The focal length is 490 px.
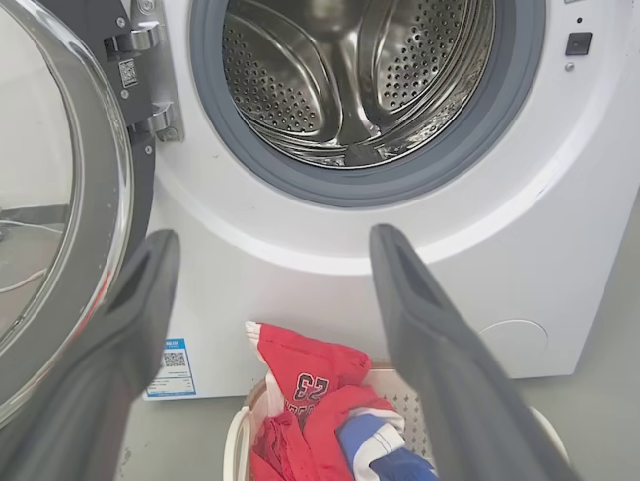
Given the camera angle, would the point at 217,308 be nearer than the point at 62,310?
No

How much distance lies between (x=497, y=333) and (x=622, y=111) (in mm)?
306

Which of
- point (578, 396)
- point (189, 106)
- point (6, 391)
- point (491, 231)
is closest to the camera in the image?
point (6, 391)

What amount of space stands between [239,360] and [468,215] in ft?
1.12

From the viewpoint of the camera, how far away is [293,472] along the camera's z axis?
0.49 metres

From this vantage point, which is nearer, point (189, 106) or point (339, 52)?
point (189, 106)

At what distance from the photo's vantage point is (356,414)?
1.681ft

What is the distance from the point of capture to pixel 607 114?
49.0 cm

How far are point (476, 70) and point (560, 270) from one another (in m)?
0.26

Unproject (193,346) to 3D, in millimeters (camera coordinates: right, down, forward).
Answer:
(-163, 136, 625)

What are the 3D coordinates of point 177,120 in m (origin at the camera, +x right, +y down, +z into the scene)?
(-0.145, -0.122, 0.480)

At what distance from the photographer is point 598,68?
481 mm

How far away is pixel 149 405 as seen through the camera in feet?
2.31

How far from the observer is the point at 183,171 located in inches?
20.16

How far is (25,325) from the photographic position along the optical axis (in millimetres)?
348

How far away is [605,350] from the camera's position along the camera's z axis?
31.01 inches

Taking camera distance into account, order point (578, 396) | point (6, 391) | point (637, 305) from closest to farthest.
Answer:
1. point (6, 391)
2. point (578, 396)
3. point (637, 305)

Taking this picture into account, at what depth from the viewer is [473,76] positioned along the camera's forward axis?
51.0cm

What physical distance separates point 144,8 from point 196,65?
2.67 inches

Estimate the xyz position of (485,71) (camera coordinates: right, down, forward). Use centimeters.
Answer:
(17.2, -17.6, 50.3)

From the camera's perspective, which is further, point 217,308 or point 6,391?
point 217,308

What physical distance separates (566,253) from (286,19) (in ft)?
1.78

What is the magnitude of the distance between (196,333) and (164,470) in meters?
0.18
